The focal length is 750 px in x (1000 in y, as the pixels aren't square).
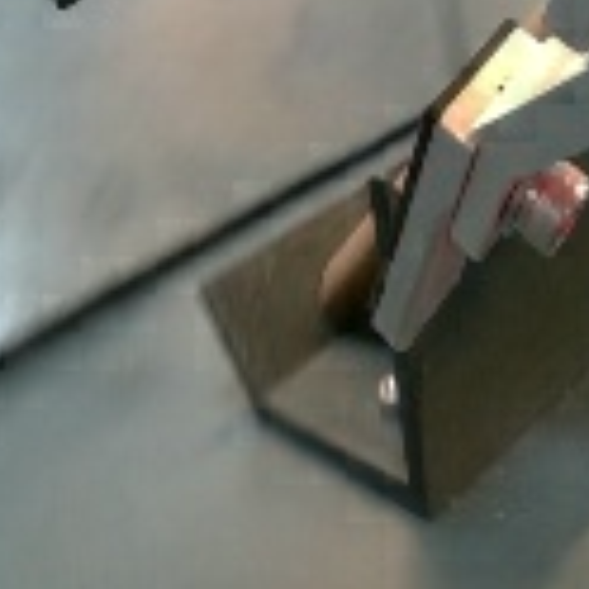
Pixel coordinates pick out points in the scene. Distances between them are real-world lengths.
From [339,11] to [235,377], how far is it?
0.997ft

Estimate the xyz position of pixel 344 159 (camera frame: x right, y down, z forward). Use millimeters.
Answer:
(31, -65, 486)

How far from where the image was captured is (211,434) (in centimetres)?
27.5

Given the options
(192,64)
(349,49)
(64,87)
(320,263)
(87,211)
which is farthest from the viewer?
(349,49)

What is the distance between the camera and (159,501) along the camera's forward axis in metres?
0.248

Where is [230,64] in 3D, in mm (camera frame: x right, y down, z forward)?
(-43, -114, 487)

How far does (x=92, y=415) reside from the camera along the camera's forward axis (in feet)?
1.000

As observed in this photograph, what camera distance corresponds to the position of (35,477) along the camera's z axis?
275mm

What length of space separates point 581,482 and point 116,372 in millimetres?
195

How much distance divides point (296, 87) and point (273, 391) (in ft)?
0.847

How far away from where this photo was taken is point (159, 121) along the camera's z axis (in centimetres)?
44.8

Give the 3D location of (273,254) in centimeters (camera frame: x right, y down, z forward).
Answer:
(-0.9, -1.2, 29.6)

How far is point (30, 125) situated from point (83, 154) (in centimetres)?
3.3

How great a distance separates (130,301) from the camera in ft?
1.298

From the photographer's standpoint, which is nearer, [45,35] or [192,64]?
[45,35]

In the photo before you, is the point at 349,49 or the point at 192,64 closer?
the point at 192,64

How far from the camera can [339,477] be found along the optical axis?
0.784 ft

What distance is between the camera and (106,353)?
1.150 ft

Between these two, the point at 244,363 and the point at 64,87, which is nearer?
the point at 244,363

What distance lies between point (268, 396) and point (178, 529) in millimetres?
53

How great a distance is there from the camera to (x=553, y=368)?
245mm

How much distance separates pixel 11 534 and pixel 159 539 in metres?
0.059

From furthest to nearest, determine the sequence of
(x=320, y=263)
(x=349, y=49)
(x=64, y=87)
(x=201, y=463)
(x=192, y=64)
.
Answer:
(x=349, y=49)
(x=192, y=64)
(x=64, y=87)
(x=320, y=263)
(x=201, y=463)
